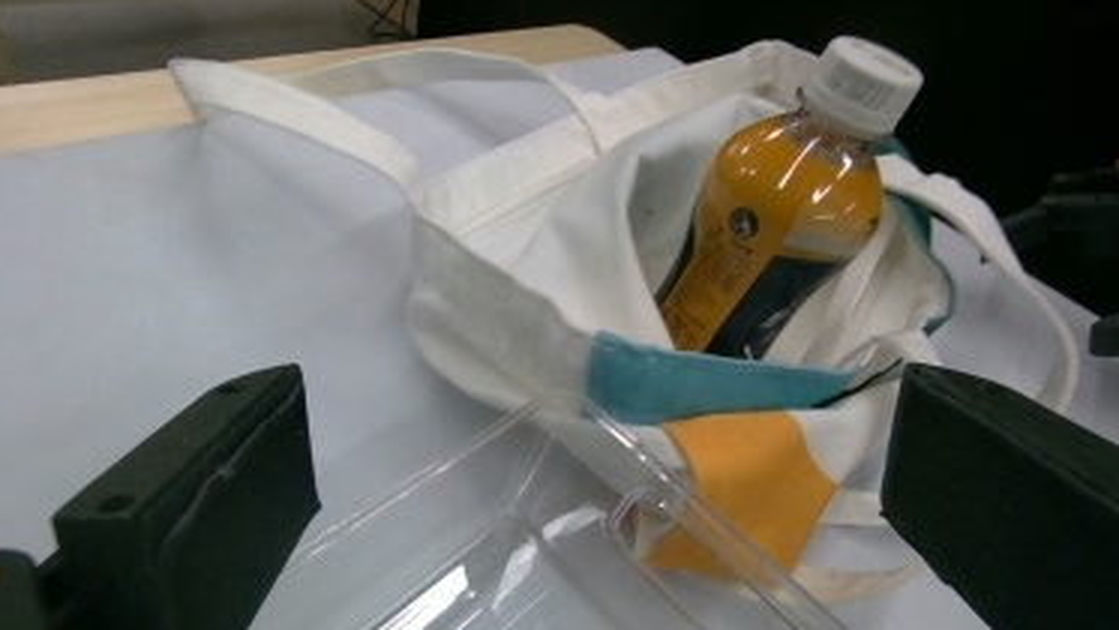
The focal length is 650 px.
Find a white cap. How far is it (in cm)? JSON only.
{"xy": [859, 88], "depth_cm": 18.7}
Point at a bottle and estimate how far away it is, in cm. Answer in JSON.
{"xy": [790, 208], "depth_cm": 20.3}
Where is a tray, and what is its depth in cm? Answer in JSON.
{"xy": [481, 598], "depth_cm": 22.2}
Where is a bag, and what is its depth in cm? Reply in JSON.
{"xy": [550, 220], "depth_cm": 27.3}
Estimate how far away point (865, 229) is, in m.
0.206
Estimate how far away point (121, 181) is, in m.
0.314
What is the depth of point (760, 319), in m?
0.235
